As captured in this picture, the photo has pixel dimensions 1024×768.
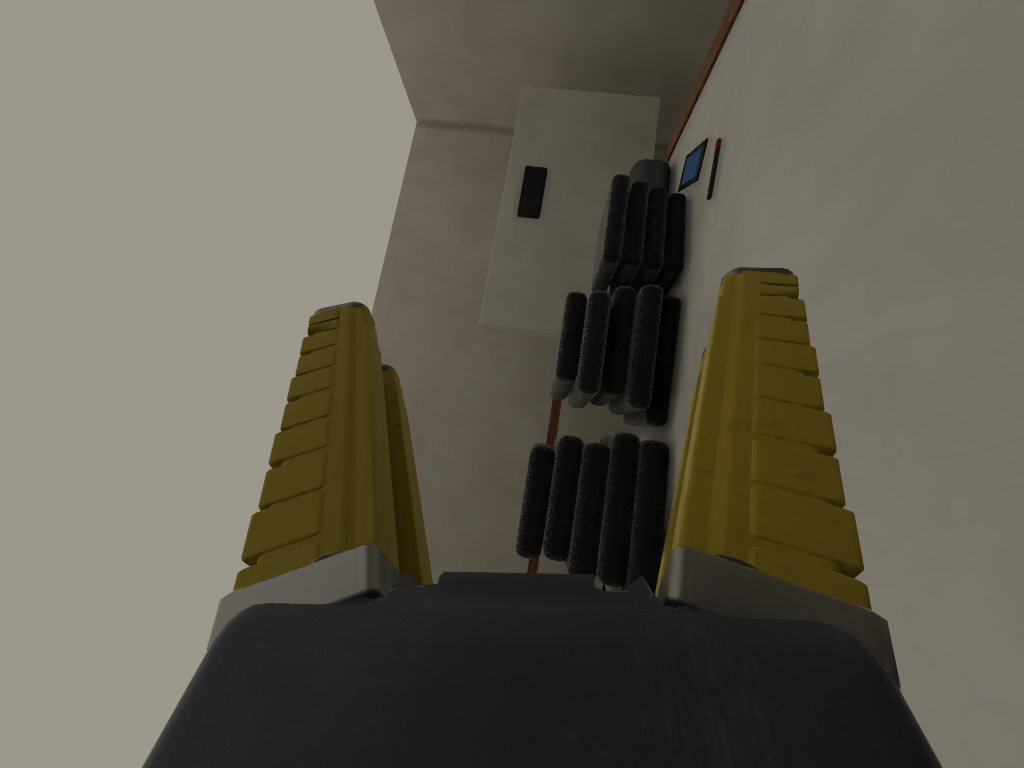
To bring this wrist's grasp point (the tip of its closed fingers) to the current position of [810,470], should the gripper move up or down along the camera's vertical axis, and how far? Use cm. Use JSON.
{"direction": "down", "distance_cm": 3.4}

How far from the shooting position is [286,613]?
0.179 feet

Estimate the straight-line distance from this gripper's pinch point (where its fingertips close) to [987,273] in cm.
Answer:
53.1

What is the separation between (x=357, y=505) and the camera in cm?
7.2

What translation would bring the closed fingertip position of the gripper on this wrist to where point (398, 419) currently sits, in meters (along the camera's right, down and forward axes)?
(-0.051, 0.032, -0.013)

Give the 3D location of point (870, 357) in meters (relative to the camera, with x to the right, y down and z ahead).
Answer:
(0.478, -0.035, 0.496)

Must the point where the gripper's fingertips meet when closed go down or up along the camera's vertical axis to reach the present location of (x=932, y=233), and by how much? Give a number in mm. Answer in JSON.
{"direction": "up", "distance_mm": 158}

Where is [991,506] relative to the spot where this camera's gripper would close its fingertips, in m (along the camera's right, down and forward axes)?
(0.433, 0.132, 0.199)

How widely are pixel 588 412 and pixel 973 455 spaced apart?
2.097 m

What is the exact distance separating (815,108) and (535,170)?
162.0 cm

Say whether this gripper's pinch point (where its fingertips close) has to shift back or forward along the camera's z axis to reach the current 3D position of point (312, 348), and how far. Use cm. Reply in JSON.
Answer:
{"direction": "back", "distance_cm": 3.0}

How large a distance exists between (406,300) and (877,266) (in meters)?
2.535

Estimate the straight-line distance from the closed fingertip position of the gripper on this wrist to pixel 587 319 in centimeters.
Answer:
113.4

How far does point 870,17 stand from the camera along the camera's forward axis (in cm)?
59.1

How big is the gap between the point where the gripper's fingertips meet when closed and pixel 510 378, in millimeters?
2380

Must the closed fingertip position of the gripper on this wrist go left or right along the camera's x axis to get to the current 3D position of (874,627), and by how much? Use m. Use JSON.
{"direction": "right", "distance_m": 0.034}

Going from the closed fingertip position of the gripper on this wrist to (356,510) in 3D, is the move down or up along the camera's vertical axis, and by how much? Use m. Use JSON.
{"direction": "down", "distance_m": 0.043}

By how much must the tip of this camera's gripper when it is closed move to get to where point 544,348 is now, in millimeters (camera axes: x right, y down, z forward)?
(212, -224, 2403)

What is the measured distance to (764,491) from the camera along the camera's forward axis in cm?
6.2

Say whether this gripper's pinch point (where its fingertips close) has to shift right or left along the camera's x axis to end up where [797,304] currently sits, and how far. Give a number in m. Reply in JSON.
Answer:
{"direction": "right", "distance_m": 0.066}
